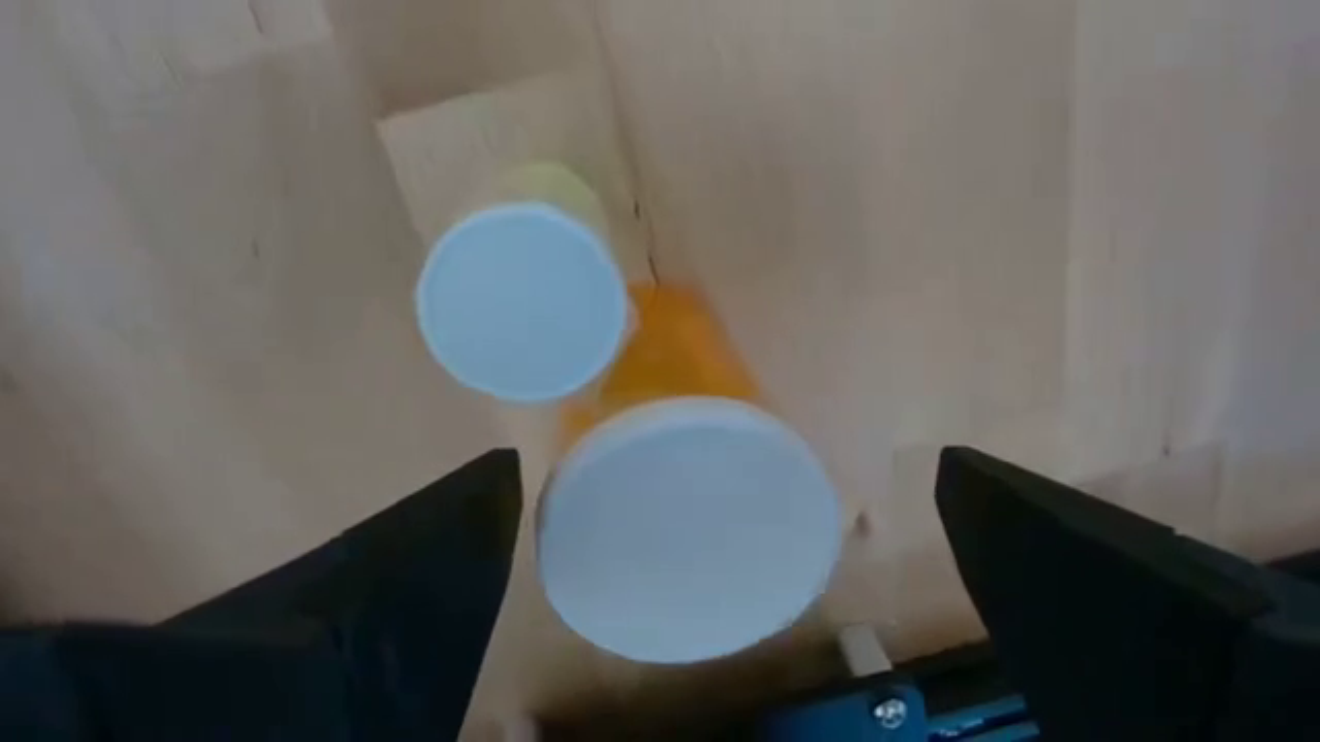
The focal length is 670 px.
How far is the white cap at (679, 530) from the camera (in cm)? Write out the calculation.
Real size ≈ 4.2 cm
Endpoints: (539, 530), (840, 530)
Size in the image = 840 - 539 = 301 px
Distance from the camera = focal length × real size / size in the image = 670 × 4.2 / 301 = 9.3 cm
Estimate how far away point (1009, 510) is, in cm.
8.8
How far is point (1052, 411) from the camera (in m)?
0.17
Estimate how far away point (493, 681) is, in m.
0.19
